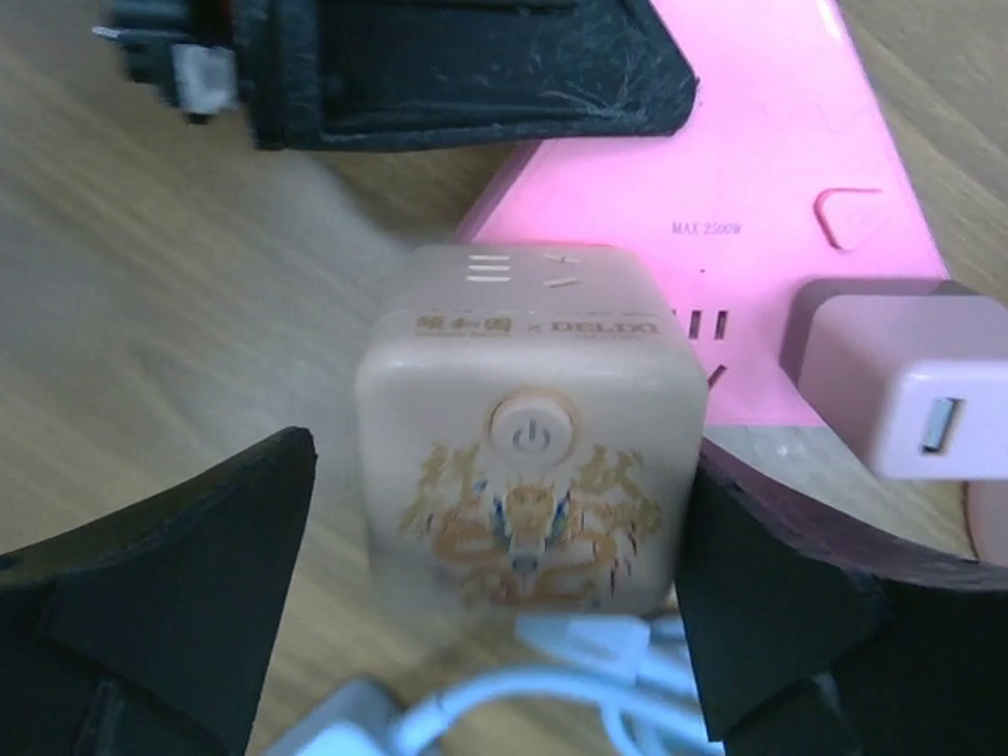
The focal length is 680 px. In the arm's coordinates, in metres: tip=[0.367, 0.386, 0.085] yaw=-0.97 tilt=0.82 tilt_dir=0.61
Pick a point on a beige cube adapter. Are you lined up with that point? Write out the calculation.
Beige cube adapter: at (530, 385)
Spot straight below the gripper: (481, 439)
Gap right in the image: about 0.010 m
Gap up in the image: about 0.017 m
Image right, in the arm's axes = (cos(yaw), sin(yaw)) = (cos(-0.97), sin(-0.97)) = (0.565, -0.825)
Image up, in the arm's axes = (-sin(yaw), cos(yaw)) = (0.825, 0.565)
Move = gap right * image right + gap up * image up = 0.010 * (0.565, -0.825) + 0.017 * (0.825, 0.565) = (0.020, 0.001) m
New position = tip + move = (0.367, 0.386) + (0.020, 0.001) = (0.387, 0.387) m
Length of the move = sqrt(0.020^2 + 0.001^2) = 0.02002 m
Lined up (within 0.02 m)? 0.02002 >= 0.02, so no
